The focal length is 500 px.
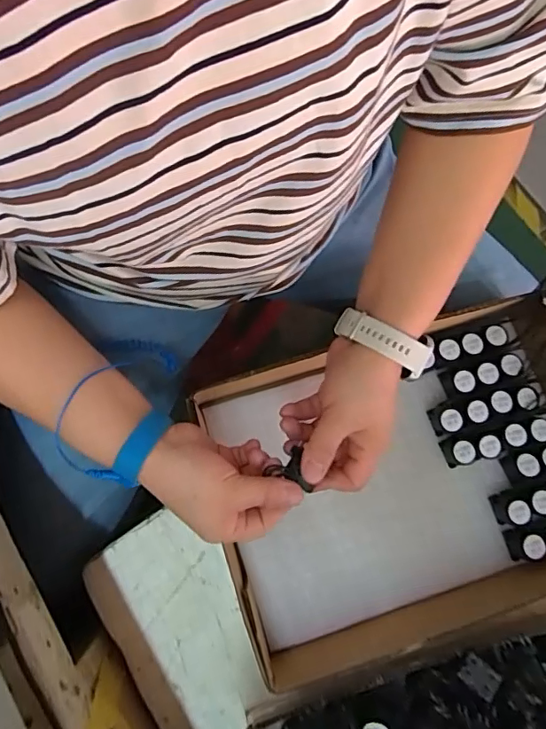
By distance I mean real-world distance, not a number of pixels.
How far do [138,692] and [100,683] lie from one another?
5.6 centimetres

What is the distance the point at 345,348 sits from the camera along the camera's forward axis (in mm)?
371

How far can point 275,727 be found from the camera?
1.535 feet

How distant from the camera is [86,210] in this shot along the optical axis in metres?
0.242

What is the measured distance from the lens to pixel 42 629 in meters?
0.384

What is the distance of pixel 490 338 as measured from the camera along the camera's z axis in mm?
514

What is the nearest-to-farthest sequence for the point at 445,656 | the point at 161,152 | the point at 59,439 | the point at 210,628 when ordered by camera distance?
the point at 161,152 < the point at 59,439 < the point at 445,656 < the point at 210,628

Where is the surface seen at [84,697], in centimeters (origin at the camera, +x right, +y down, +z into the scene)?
(-14.2, 24.6, 39.6)

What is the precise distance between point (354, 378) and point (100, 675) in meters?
0.326

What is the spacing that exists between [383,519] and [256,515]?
0.574ft

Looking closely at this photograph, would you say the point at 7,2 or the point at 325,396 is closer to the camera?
the point at 7,2

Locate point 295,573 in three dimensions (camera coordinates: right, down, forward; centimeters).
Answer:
(1.9, 18.7, 48.6)

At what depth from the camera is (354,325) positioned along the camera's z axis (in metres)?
0.368

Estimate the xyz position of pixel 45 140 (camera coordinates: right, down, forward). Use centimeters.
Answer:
(-10.0, -9.8, 20.5)

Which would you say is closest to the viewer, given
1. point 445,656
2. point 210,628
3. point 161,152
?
point 161,152

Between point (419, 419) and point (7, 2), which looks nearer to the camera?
point (7, 2)

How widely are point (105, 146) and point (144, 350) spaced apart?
26.6 cm

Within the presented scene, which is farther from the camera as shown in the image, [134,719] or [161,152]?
[134,719]

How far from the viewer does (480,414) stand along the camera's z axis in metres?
0.502

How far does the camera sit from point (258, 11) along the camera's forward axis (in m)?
0.186

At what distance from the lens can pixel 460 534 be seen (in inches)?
20.25

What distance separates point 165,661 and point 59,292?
0.343 meters

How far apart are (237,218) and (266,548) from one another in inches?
12.46
